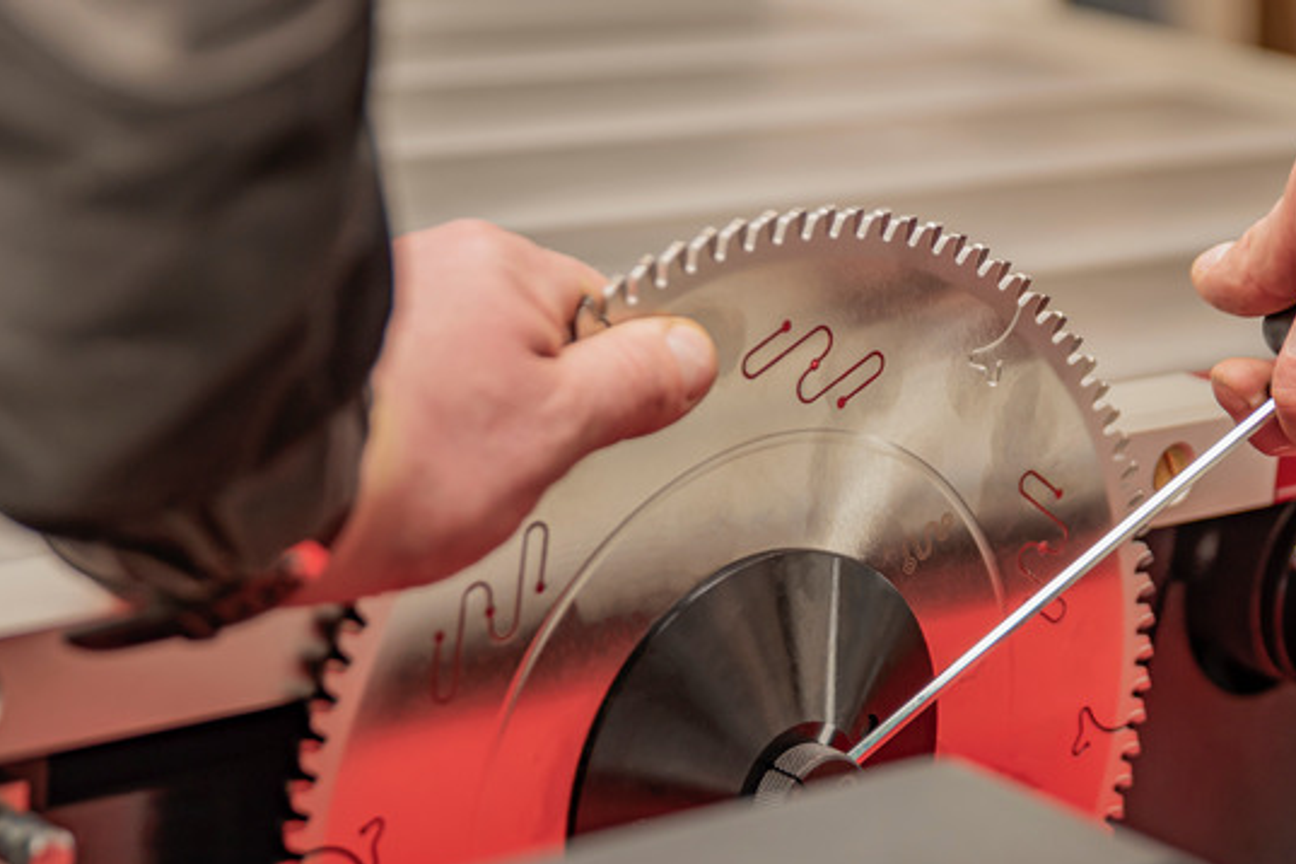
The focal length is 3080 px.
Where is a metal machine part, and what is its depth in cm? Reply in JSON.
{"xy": [768, 464], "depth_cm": 94.4}
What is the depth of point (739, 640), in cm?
93.2
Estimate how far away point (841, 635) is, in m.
0.95
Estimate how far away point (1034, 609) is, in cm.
100.0
